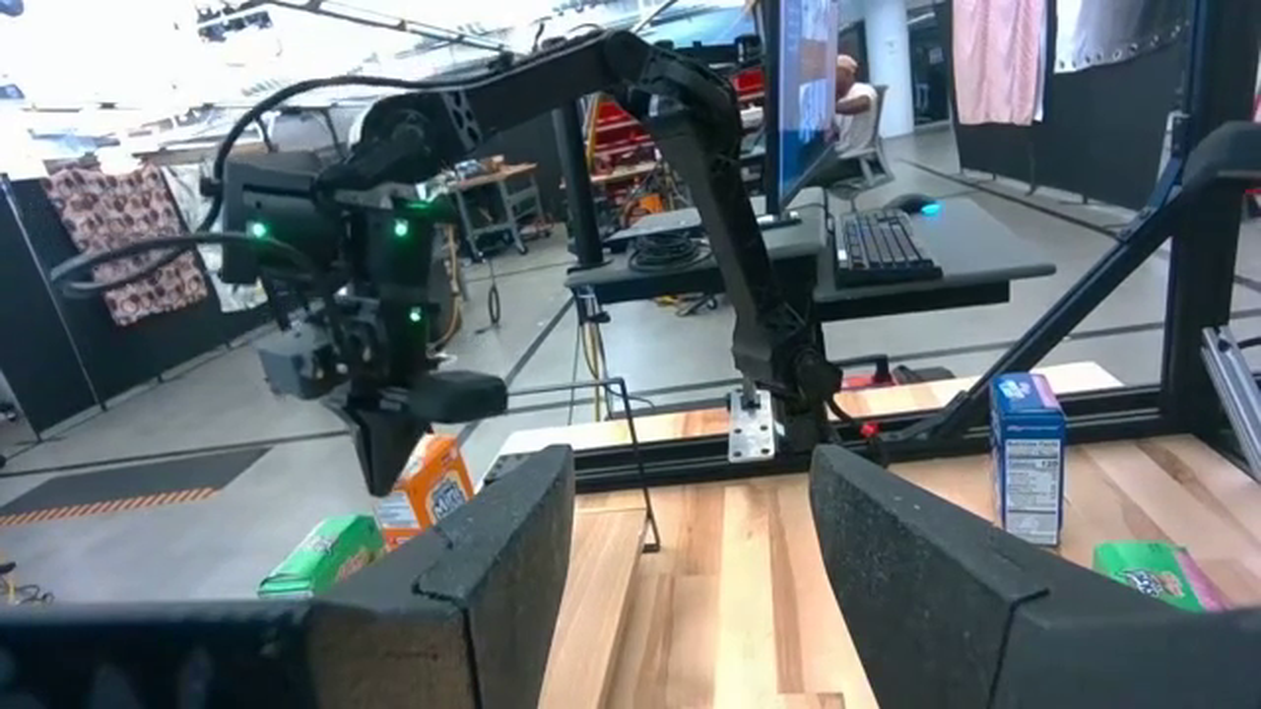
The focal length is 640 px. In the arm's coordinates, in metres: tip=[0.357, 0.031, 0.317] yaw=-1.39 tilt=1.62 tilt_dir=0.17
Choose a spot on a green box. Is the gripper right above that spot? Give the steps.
Green box: pixel (343, 544)
Spot straight below the gripper: below the image
Error right in the image: about -0.240 m
Error up in the image: about 0.268 m
Image right, in the arm's axes = (cos(yaw), sin(yaw)) = (cos(-1.39), sin(-1.39)) = (0.180, -0.984)
Image up, in the arm's axes = (-sin(yaw), cos(yaw)) = (0.984, 0.180)
Move = error right * image right + error up * image up = -0.240 * (0.180, -0.984) + 0.268 * (0.984, 0.180) = (0.221, 0.284) m
Target = tip + move = (0.357, 0.031) + (0.221, 0.284) = (0.578, 0.315) m
Distance to move = sqrt(0.221^2 + 0.284^2) = 0.360 m
Lined up (within 0.02 m)? 0.360 >= 0.02, so no
